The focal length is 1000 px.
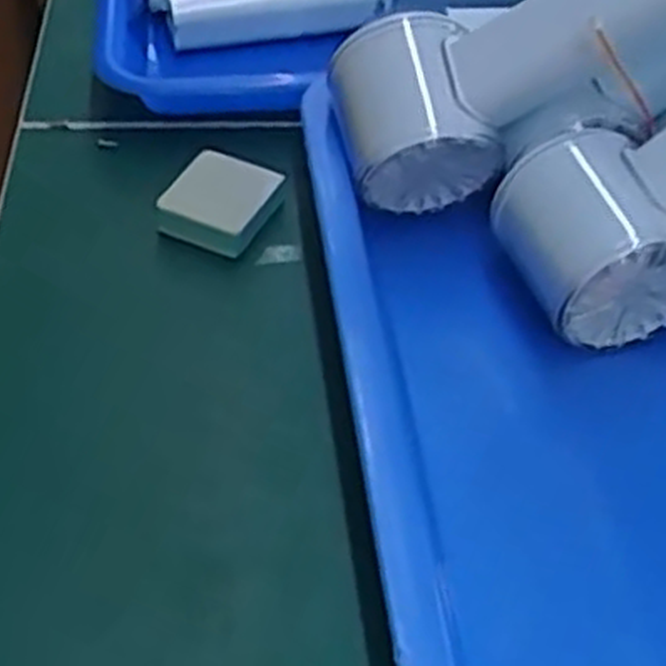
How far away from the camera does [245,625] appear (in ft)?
0.958

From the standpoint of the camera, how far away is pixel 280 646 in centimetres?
28.8

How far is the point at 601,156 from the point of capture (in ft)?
1.143

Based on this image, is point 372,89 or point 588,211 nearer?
point 588,211

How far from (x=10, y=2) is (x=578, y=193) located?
392 mm

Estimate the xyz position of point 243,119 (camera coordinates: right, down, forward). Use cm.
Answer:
(-4.0, -9.5, 43.9)

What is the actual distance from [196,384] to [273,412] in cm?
3.3

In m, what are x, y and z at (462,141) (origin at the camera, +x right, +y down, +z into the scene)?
(0.046, -0.068, 0.355)

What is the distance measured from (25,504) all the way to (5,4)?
37.6 centimetres

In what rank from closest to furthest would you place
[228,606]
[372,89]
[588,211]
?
[228,606] → [588,211] → [372,89]

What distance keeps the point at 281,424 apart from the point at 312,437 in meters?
0.012

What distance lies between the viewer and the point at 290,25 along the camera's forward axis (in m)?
0.465

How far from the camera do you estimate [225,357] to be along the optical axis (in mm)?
365

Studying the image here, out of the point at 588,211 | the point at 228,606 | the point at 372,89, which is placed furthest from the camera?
the point at 372,89

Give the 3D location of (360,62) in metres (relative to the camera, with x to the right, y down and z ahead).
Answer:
(0.010, -0.103, 0.377)

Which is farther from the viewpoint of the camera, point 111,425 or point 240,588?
point 111,425

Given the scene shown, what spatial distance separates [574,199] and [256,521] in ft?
0.499

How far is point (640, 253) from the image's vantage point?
1.080 ft

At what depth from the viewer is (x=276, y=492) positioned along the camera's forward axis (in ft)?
1.048

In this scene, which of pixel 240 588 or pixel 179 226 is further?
pixel 179 226

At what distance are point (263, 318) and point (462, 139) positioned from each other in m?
0.098

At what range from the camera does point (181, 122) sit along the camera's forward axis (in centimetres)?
43.2

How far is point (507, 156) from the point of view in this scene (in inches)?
14.20
